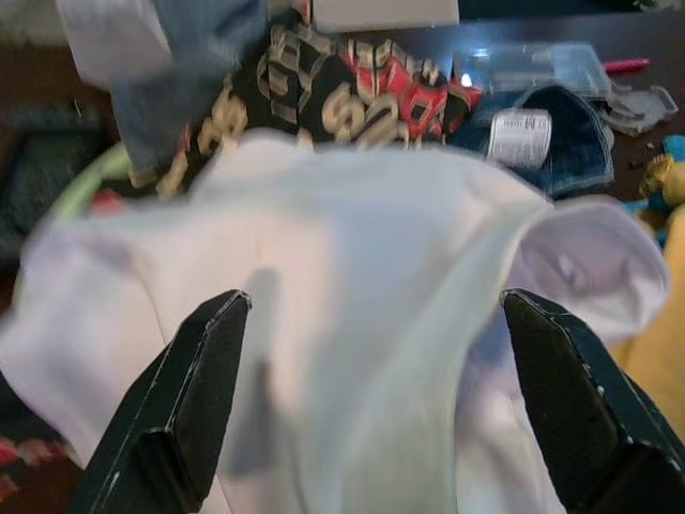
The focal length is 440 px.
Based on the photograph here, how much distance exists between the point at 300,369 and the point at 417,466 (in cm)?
4.8

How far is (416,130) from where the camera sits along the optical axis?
31.1cm

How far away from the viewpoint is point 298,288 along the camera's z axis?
141 millimetres

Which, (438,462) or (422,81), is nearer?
(438,462)

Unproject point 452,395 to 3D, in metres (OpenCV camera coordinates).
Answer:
(0.024, 0.032, 0.098)

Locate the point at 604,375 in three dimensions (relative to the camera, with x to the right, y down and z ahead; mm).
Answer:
(46, 21, 76)

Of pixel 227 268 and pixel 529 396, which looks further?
pixel 227 268

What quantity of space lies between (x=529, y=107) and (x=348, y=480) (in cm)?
29.7

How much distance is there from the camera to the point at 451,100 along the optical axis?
12.93 inches

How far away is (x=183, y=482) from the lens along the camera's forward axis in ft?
0.239

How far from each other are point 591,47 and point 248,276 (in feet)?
1.704

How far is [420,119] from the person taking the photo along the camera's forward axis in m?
0.315

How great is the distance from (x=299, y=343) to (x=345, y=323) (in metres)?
0.015

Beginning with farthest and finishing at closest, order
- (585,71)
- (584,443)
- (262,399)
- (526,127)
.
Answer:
(585,71) > (526,127) > (262,399) > (584,443)

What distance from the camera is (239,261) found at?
0.471 ft

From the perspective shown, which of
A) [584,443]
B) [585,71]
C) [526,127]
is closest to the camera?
[584,443]

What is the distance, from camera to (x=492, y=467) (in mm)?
123

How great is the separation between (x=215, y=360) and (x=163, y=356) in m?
0.011

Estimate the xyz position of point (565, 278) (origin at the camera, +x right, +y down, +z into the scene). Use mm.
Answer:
(74, 8, 144)

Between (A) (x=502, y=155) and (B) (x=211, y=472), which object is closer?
(B) (x=211, y=472)

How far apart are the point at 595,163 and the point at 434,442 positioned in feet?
0.969

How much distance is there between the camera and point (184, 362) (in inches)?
3.08

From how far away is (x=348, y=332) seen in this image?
0.134 m
